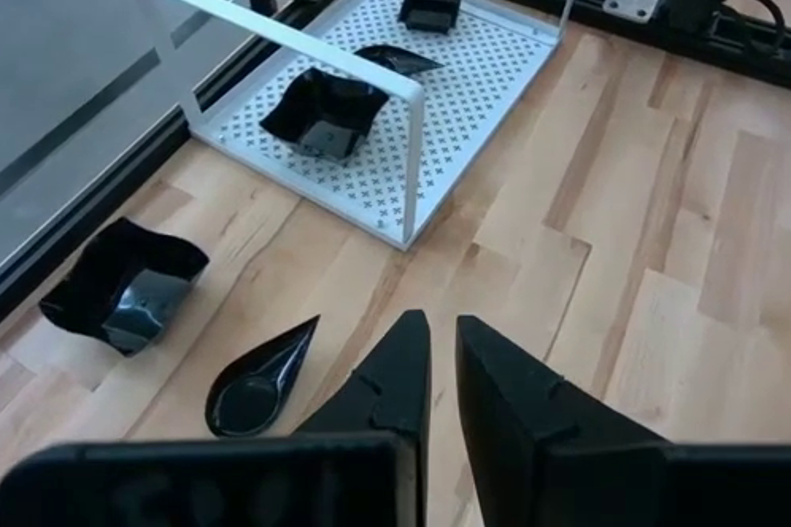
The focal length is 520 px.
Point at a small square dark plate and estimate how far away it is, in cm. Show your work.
Position in the image: (431, 8)
Edges: (402, 7), (458, 14)
Apparent span = √((458 - 402)² + (14 - 7)²) = 56 px
Actual span ≈ 6.2 cm
Depth = focal length × actual span / apparent span = 520 × 6.2 / 56 = 57.6 cm
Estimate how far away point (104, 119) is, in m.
1.668
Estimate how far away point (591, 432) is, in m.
0.061
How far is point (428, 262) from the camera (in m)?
0.403
